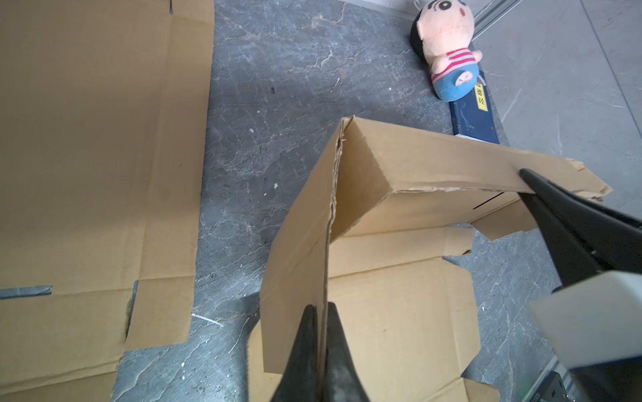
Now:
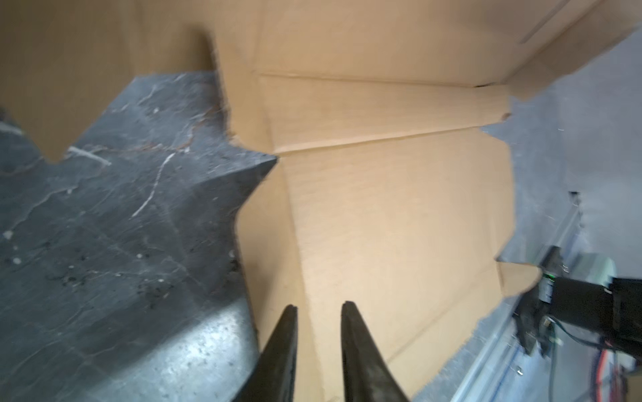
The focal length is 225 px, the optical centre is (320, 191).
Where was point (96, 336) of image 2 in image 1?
out of view
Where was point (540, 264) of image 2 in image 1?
[537, 392]
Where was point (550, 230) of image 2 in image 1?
[547, 355]
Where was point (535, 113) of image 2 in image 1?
[514, 244]
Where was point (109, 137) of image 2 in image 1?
[225, 312]
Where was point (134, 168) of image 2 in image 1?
[232, 327]
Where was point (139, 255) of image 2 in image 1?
[228, 375]
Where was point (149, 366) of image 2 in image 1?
out of view
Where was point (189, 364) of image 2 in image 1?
out of view
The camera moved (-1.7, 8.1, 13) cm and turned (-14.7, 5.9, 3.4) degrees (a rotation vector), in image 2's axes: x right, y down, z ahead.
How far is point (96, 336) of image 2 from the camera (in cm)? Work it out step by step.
Match in image 1: out of view, so can't triangulate
Depth by eye ≈ 9.7 cm
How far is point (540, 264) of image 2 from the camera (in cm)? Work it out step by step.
Match in image 1: (537, 392)
Lens distortion: small, but non-square pixels can throw off triangulation
Depth by eye ≈ 38.2 cm
